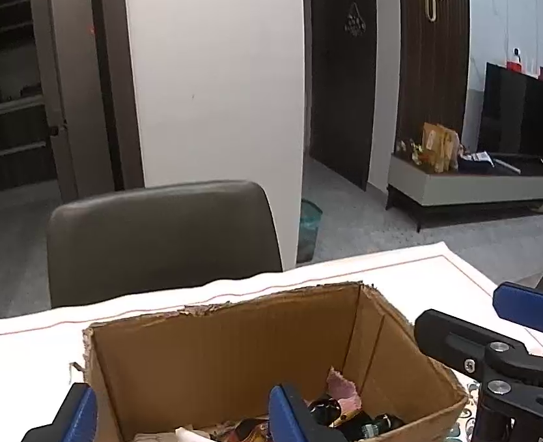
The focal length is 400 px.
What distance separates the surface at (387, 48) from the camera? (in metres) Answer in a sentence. Measured from the camera, the surface at (387, 48) is 2.479 m away.
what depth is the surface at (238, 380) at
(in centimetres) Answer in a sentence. The surface at (238, 380) has a depth from the camera of 32.7 cm.
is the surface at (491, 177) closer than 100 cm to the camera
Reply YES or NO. NO
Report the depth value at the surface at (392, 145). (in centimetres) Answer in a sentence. Measured from the camera, the surface at (392, 145) is 262.2 cm away.
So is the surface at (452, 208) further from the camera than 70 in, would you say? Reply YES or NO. YES
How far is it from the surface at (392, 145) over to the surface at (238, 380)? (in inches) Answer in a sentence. The distance separating the surface at (392, 145) and the surface at (238, 380) is roughly 99.9 in.
